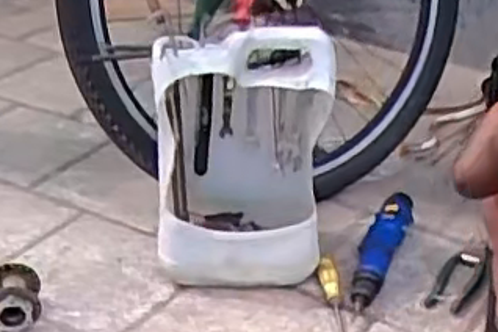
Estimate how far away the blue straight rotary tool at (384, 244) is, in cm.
129.8
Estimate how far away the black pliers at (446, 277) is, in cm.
131.3
